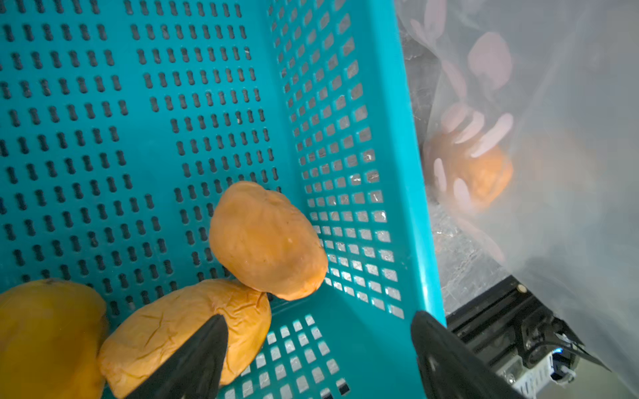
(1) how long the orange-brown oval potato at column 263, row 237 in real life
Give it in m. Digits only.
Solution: 0.078
